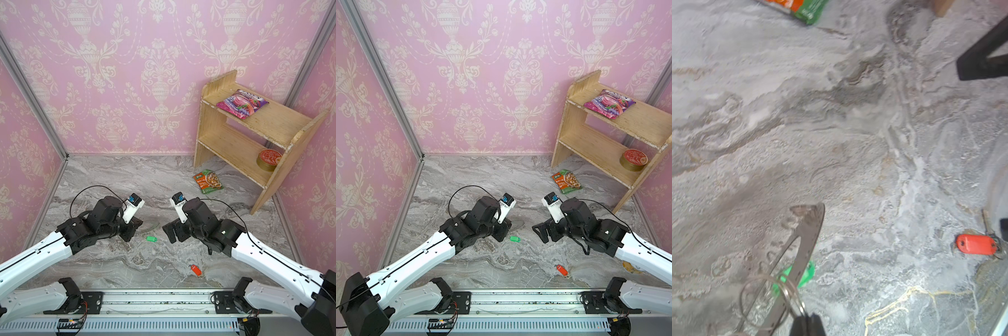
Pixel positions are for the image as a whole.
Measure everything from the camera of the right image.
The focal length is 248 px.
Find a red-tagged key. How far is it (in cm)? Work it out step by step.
Pixel: (976, 244)
Edge pixels: (955, 242), (998, 246)
Apparent size = sqrt((998 - 955)**2 + (246 - 242)**2) = 43 px
True size ~ 5.5 cm
Depth = focal length * true size / apparent size = 248 * 5.5 / 43 = 31.7 cm
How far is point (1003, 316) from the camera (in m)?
0.284
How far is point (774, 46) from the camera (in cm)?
36.0
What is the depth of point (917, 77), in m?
0.384
